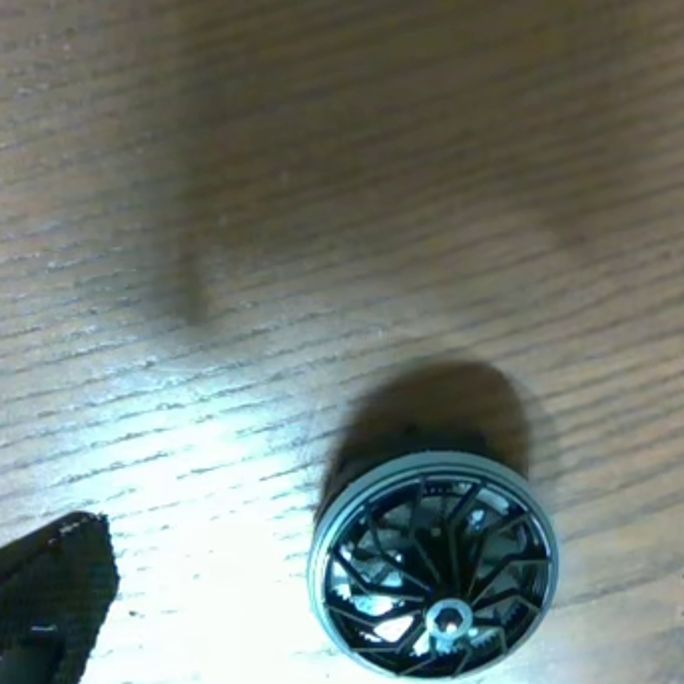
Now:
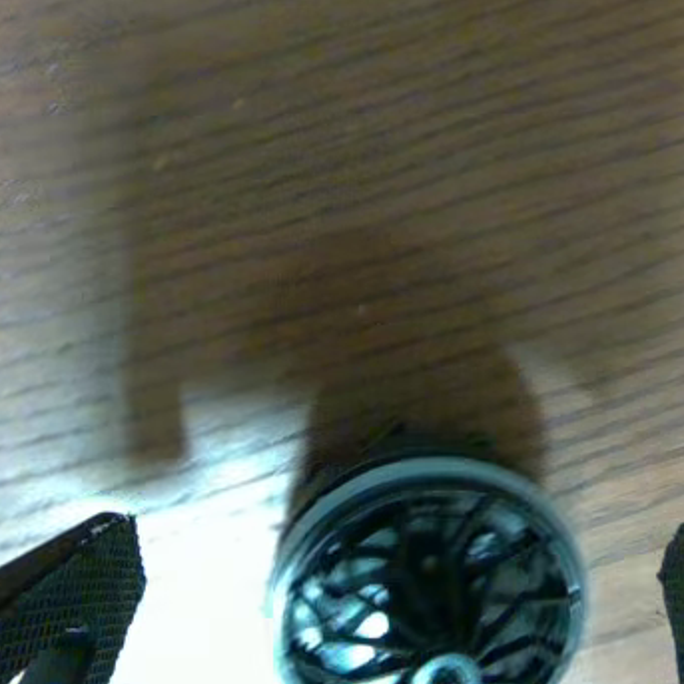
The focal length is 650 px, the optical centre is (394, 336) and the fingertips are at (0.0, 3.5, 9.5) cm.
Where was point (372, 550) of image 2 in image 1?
[392, 522]
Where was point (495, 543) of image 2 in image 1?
[487, 517]
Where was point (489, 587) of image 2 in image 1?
[482, 550]
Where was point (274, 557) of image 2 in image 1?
[311, 531]
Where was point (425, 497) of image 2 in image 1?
[432, 481]
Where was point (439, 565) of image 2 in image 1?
[443, 533]
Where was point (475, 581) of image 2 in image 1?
[472, 546]
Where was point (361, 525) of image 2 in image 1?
[383, 503]
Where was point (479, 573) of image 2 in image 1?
[474, 540]
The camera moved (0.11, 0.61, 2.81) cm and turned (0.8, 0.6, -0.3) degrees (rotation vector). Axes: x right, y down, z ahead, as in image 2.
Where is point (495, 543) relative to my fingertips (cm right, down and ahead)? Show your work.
Same point in image 1: (487, 517)
Lens distortion: small
With the camera's turn undone = (487, 517) rotated by (-0.8, -0.6, 0.3) degrees = (479, 527)
Shift in x = 479 - 495 = -16 px
Pixels from centre = 479 - 394 = 85 px
Depth = (focal length × move right - pixels from centre × move ahead) / shift = (650 × 0.11 - 85 × 2.81) / (-16) = (71.5 - 238.85) / (-16) = -167.35 / (-16) = 10.5 cm
Right of the camera = (x - centre x) × depth / focal length = (495 - 394) × 10.5 / 650 = 1.6 cm
Down from the camera = (y - centre y) × depth / focal length = (543 - 336) × 10.5 / 650 = 3.3 cm
Offset = (right, down, depth) - fingertips = (1.6, 3.3, 10.5) - (0.0, 3.5, 9.5) = (1.6, -0.2, 1.0) cm
Between the fingers? maybe
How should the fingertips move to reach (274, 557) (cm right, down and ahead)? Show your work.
Same point in image 1: (311, 531)
Lens distortion: small
With the camera's turn undone = (311, 531) rotated by (-0.8, -0.6, 0.3) degrees = (303, 541)
Shift in x = 303 - 274 = 29 px
Pixels from centre = 303 - 394 = -91 px
Depth = (focal length × move right - pixels from centre × move ahead) / shift = (650 × 0.11 - (-91) × 2.81) / 29 = (71.5 - (-255.71)) / 29 = 327.21 / 29 = 11.3 cm
Right of the camera = (x - centre x) × depth / focal length = (274 - 394) × 11.3 / 650 = -2.1 cm
Down from the camera = (y - centre y) × depth / focal length = (557 - 336) × 11.3 / 650 = 3.8 cm
Offset = (right, down, depth) - fingertips = (-2.1, 3.8, 11.3) - (0.0, 3.5, 9.5) = (-2.1, 0.3, 1.8) cm
Between the fingers? maybe
